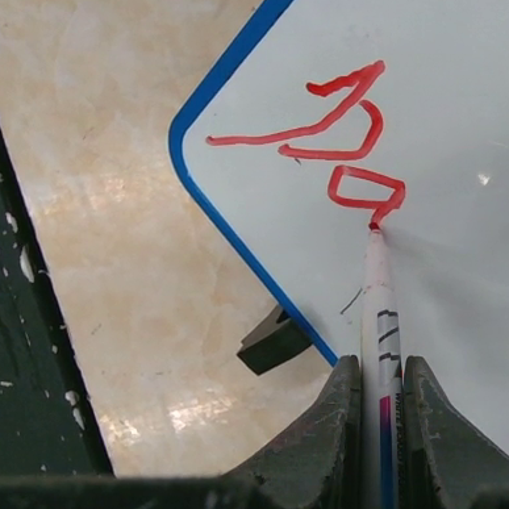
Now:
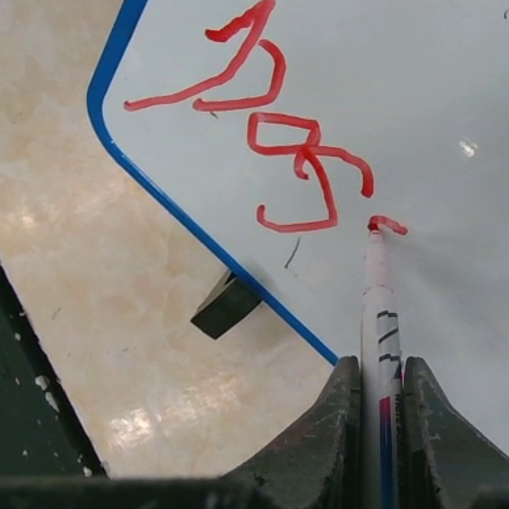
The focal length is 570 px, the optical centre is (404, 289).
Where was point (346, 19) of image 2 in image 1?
[456, 94]
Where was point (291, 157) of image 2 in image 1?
[370, 211]
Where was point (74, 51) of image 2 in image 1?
[152, 76]
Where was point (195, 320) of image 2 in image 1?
[241, 354]
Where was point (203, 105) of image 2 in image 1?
[288, 151]
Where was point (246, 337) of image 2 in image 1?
[283, 374]
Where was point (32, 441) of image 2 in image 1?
[52, 456]
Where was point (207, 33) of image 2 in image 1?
[308, 86]
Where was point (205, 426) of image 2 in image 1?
[228, 458]
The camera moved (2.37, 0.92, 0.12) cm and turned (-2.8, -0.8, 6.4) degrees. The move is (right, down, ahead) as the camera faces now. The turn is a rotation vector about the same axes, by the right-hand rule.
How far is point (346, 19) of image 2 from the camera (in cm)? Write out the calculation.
Match in image 1: (456, 94)
Lens distortion: small
With the camera's turn undone = (456, 94) rotated by (2.8, 0.8, -6.4) degrees = (441, 57)
Shift in x = 441 - 346 = 95 px
Pixels from centre = 441 - 404 = 37 px
Depth = (focal length * move right - pixels from centre * move ahead) / shift = (570 * 2.37 - 37 * 0.12) / 95 = (1350.9 - 4.44) / 95 = 1346.46 / 95 = 14.2 cm
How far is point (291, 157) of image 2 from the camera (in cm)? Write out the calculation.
Match in image 1: (370, 211)
Lens distortion: small
With the camera's turn undone = (370, 211) rotated by (2.8, 0.8, -6.4) degrees = (368, 186)
Shift in x = 368 - 291 = 77 px
Pixels from centre = 368 - 404 = -36 px
Depth = (focal length * move right - pixels from centre * move ahead) / shift = (570 * 2.37 - (-36) * 0.12) / 77 = (1350.9 - (-4.32)) / 77 = 1355.22 / 77 = 17.6 cm
